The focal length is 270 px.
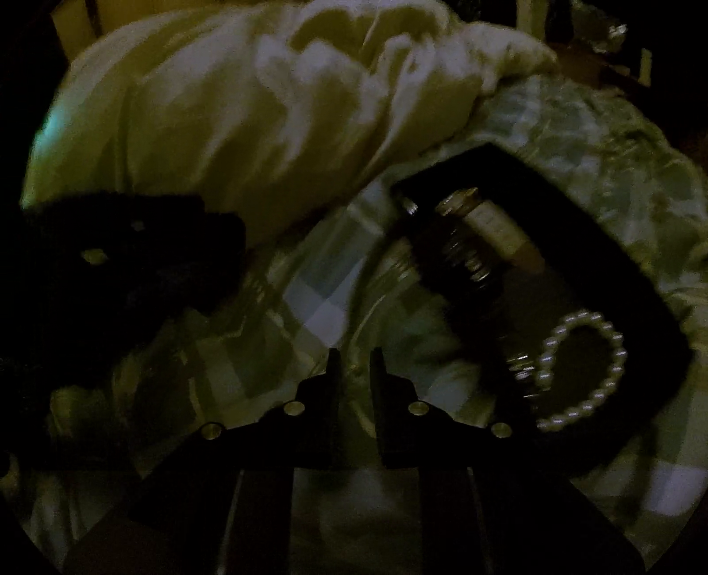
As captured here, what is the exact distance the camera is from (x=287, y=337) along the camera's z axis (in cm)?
17.1

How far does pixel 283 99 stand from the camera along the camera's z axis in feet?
0.529

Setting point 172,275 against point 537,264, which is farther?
point 172,275

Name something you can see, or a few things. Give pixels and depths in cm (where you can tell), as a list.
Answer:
- checked sheet [310, 310]: 17.1 cm
- pale cylinder [487, 226]: 11.5 cm
- black tray [664, 310]

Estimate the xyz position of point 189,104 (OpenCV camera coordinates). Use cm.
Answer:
(-11.0, -12.1, 12.6)

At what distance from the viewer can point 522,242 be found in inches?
4.30

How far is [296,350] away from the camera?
16.5 centimetres

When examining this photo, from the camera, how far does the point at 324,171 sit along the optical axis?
0.635 ft

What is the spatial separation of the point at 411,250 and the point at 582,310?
0.125 metres

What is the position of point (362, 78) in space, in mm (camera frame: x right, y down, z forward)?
(8, -188, 196)

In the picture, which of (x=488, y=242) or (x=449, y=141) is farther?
(x=449, y=141)

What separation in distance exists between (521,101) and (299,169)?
38.5cm

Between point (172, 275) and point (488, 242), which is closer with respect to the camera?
point (488, 242)

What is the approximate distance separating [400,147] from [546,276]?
165 mm

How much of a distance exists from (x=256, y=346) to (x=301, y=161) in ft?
0.444

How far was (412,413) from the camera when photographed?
0.079 meters

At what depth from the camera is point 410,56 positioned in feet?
0.669

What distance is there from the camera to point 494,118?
0.269 metres
